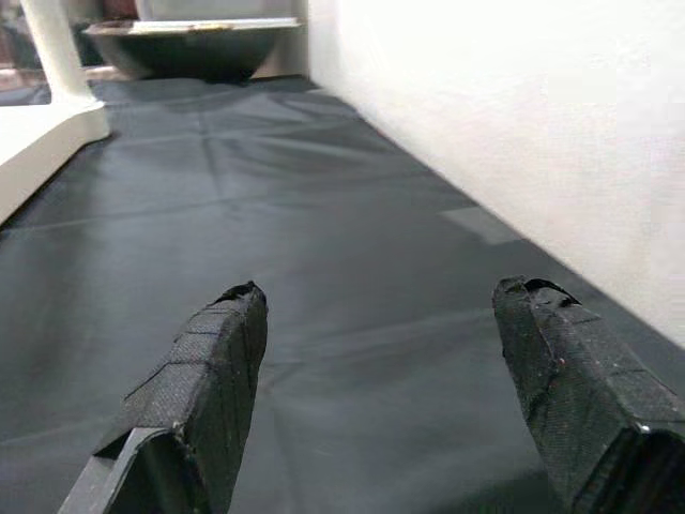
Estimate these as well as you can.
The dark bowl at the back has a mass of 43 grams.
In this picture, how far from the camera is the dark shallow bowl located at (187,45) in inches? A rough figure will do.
Depth: 33 inches.

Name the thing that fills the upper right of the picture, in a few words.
A plain white wall

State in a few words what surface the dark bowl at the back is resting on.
A black sheet

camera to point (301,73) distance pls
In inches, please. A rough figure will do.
Maybe 37 inches.

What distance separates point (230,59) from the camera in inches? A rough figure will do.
Somewhere near 35 inches.

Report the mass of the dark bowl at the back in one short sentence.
The dark bowl has a mass of 43 grams.

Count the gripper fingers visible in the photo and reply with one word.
Two

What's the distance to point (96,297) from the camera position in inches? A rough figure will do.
12 inches from the camera.

